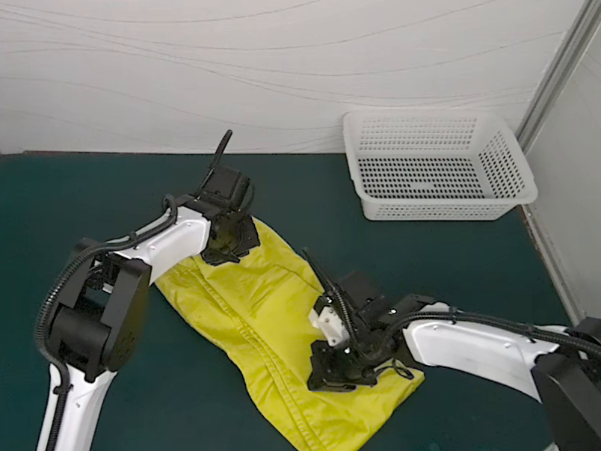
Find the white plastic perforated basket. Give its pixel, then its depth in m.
(470, 166), 1.214 m
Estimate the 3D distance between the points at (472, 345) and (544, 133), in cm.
80.3
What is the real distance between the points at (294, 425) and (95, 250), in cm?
45.3
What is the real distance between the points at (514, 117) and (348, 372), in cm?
73.6
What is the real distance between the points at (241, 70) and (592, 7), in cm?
64.0
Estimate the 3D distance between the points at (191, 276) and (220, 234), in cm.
23.6
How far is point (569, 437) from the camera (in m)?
0.477
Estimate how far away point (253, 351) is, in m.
0.909
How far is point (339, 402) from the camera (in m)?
0.840
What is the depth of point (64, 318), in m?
0.600
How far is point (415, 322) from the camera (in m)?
0.633
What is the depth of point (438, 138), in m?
1.219
